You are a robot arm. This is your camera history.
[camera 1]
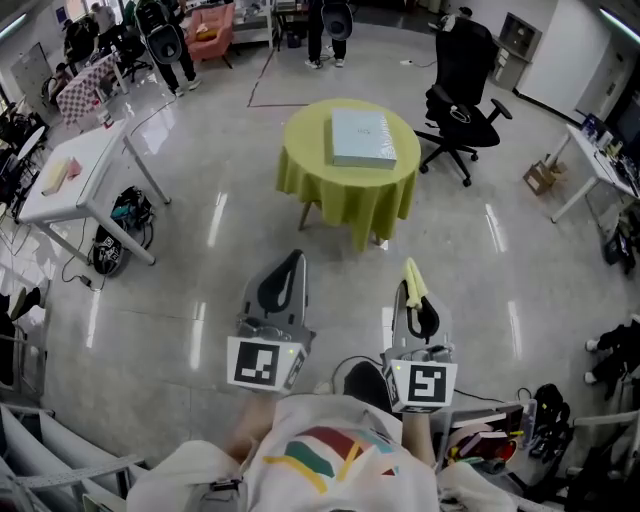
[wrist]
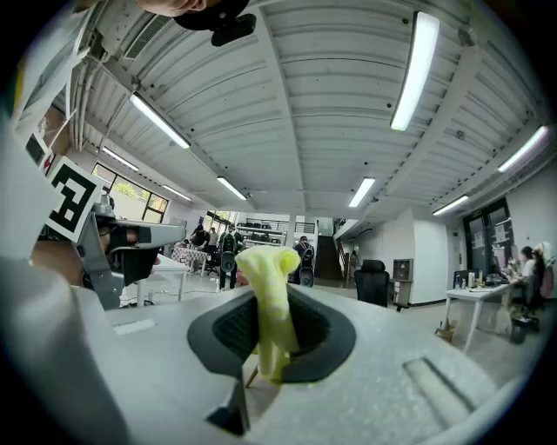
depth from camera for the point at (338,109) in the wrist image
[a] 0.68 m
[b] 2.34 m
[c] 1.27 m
c
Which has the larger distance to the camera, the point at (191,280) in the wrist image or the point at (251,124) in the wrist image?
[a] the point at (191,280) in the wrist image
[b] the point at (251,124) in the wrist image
a
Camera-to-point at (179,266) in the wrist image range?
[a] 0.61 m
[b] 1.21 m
b
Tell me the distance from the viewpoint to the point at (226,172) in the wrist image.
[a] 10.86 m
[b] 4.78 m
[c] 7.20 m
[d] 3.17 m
d
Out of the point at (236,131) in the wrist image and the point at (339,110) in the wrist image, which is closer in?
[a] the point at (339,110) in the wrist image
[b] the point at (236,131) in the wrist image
a
